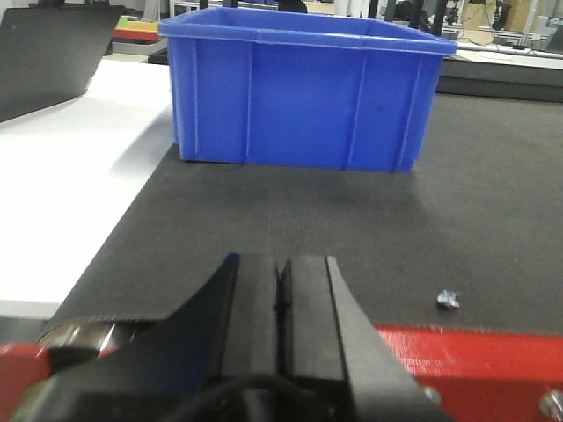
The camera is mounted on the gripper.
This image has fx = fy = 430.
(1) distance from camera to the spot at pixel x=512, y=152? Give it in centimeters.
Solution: 72.0 cm
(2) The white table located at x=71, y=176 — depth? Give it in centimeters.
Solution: 56.6 cm
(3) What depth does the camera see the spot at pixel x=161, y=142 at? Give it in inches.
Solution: 27.1 in
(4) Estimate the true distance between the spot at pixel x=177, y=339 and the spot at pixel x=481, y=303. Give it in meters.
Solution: 0.327 m
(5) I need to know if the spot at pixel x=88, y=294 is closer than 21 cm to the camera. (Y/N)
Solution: N
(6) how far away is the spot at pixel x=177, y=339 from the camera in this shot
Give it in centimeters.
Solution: 8.1 cm
